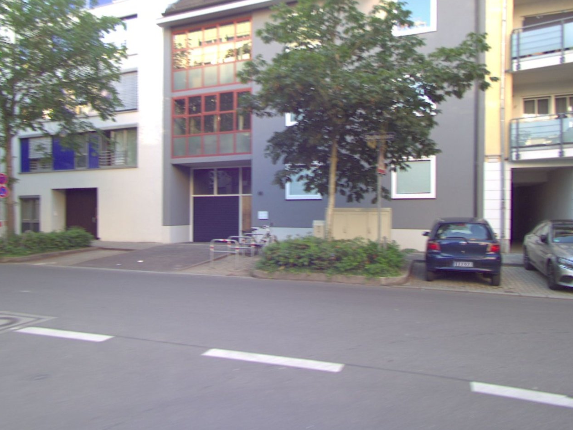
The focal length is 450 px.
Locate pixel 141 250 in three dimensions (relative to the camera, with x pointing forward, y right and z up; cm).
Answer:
(1716, -570, -135)

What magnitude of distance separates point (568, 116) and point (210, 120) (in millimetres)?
15758

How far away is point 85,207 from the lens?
23.1m

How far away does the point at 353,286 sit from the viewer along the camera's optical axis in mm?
10278

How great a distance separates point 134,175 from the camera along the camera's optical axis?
2088 centimetres

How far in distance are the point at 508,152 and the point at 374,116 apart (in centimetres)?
681

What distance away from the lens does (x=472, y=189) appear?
16607mm

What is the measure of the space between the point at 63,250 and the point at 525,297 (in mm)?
15293

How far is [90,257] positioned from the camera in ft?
49.9

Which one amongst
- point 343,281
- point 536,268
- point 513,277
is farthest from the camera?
point 536,268

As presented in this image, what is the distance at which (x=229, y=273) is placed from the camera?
40.2 feet

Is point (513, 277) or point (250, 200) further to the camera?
point (250, 200)

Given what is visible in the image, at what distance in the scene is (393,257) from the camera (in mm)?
11626

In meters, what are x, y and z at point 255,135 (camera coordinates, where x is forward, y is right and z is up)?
(19.03, -1.32, 3.20)

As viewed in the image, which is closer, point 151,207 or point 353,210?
point 353,210

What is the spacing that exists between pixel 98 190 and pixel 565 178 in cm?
1968

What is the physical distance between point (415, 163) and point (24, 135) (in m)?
20.0

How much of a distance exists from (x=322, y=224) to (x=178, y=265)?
481 cm

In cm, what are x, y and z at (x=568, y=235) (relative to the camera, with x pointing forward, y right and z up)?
(1327, 751, -53)

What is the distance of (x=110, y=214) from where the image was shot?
70.1 feet

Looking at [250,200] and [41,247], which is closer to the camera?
[41,247]

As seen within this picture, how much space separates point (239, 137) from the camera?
63.4 feet

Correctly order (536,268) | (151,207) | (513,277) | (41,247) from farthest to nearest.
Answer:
(151,207) → (41,247) → (536,268) → (513,277)
